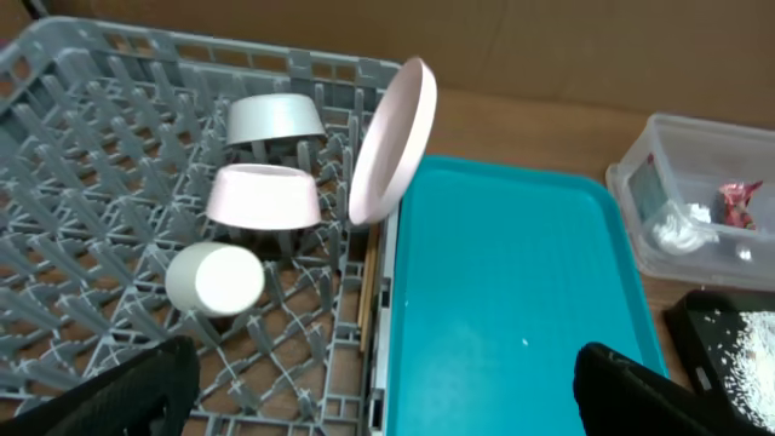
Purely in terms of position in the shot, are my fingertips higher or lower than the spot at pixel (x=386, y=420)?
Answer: The fingertips are higher in the shot.
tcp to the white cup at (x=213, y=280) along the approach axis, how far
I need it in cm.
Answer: Around 19.3 cm to go.
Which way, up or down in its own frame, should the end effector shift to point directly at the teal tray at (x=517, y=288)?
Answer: It's down.
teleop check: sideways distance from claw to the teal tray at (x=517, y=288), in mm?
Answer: It comes to 155 mm to the right.
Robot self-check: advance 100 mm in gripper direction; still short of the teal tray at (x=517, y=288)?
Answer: Yes.
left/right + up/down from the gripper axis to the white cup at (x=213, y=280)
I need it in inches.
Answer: You'd move 5.6 in to the left and 4.4 in down.
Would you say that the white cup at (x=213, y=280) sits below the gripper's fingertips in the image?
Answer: No.
